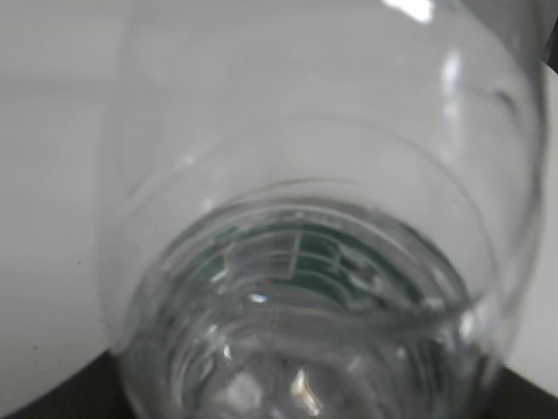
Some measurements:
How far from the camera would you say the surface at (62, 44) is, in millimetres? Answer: 363
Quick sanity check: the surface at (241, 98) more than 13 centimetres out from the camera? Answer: Yes.
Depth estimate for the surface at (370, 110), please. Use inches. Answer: 11.9
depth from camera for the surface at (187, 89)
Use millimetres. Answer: 309
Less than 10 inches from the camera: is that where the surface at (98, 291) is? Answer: Yes.
